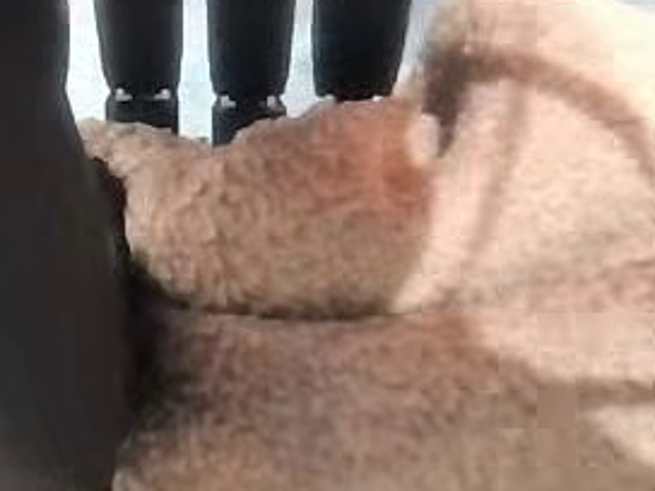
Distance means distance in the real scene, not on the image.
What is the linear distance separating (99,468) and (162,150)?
3.5 centimetres

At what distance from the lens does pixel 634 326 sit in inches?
3.27

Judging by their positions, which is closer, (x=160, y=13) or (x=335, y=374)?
(x=335, y=374)

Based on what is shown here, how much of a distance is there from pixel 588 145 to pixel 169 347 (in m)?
0.050

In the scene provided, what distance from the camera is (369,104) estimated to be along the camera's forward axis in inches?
3.11

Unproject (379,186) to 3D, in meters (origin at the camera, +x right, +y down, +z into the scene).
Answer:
(0.005, -0.006, 0.078)

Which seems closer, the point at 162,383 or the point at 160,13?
the point at 162,383

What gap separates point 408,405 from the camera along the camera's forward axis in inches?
3.12

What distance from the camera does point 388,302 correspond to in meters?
0.080

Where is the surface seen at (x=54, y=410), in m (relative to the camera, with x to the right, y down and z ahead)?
(-0.026, 0.016, 0.068)

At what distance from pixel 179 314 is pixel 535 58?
0.049 metres

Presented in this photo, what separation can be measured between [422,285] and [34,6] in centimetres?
4.8

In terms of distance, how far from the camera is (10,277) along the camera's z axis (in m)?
0.058

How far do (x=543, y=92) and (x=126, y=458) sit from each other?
6.0 centimetres

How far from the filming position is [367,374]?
7.9 cm

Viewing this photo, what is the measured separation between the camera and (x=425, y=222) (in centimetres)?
7.9

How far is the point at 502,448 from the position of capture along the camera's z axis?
0.080m

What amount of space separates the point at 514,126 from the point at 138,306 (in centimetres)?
4.5

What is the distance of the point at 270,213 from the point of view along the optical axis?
76 mm

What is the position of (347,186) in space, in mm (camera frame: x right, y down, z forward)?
(2, -6, 77)
